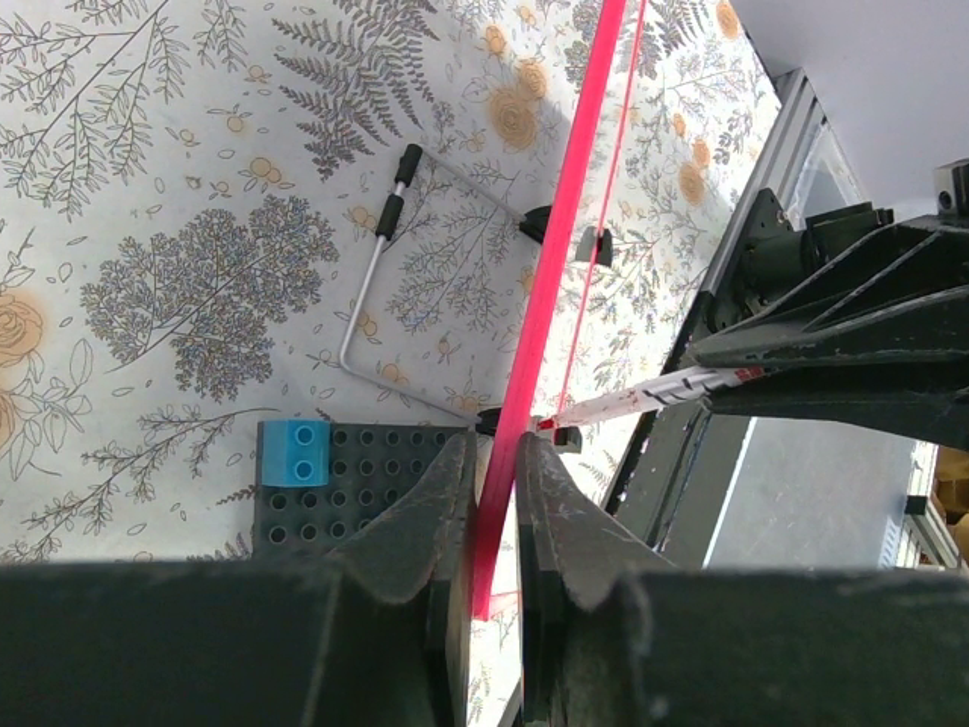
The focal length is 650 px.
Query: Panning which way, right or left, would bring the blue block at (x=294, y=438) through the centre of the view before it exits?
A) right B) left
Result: B) left
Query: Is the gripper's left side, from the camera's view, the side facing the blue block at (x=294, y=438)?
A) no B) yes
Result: B) yes
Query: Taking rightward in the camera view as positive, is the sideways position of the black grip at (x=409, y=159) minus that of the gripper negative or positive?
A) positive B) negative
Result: B) negative
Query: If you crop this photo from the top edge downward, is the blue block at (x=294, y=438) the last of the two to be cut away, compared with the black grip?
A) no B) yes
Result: B) yes
